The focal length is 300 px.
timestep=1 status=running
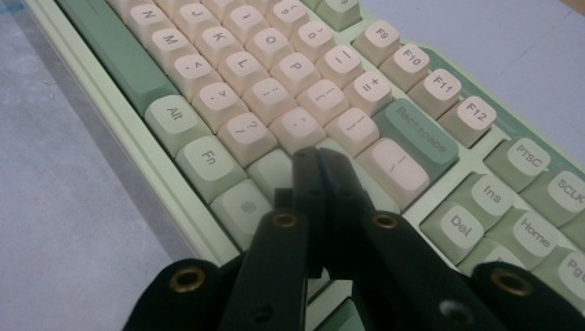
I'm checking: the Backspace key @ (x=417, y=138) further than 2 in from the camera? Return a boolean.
true
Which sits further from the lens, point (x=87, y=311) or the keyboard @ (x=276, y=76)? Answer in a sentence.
The keyboard @ (x=276, y=76) is more distant.
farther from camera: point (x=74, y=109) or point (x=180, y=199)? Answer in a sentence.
Point (x=74, y=109) is the more distant one.
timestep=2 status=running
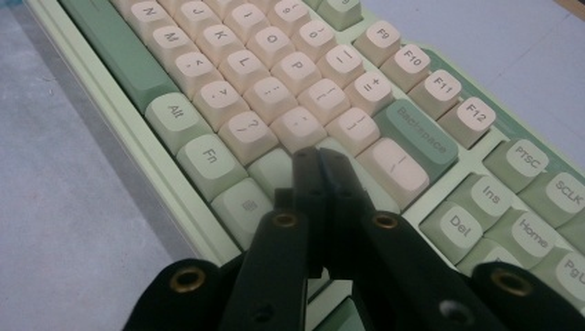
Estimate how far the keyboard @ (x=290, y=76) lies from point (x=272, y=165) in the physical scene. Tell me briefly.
Roughly 1.8 in.
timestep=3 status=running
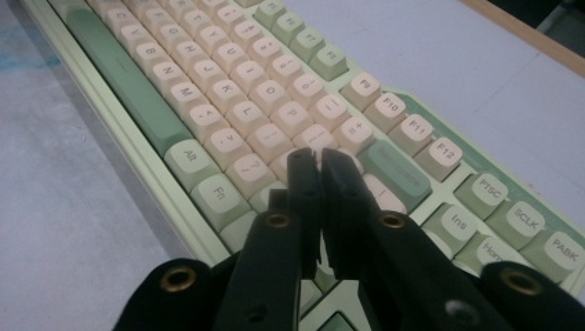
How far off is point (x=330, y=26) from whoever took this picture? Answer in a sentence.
Point (x=330, y=26) sits about 10.5 in away.
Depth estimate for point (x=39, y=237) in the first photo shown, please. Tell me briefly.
Around 4.4 in.
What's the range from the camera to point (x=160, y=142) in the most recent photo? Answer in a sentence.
It's roughly 5.5 in from the lens.
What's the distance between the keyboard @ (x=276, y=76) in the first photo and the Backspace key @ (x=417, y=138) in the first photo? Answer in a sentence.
That's roughly 2.6 in.
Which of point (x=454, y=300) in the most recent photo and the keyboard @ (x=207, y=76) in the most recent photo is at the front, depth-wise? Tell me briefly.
Point (x=454, y=300) in the most recent photo, it seems.
